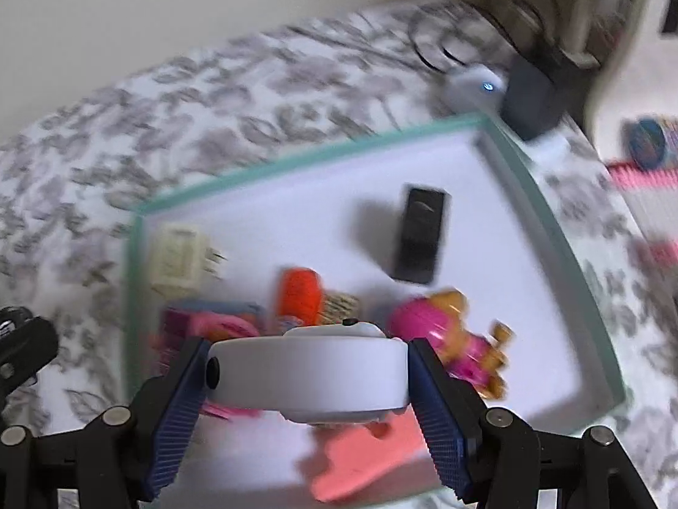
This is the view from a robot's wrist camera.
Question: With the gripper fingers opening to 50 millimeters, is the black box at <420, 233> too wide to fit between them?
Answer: nope

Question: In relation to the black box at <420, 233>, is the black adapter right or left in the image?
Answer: right

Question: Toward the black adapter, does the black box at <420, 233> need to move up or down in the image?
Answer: up

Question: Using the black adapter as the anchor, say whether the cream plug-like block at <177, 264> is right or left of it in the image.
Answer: left

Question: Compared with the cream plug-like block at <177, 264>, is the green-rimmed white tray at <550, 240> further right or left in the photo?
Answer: right

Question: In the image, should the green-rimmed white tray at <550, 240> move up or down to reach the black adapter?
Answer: up

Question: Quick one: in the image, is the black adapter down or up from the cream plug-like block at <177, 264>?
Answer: up

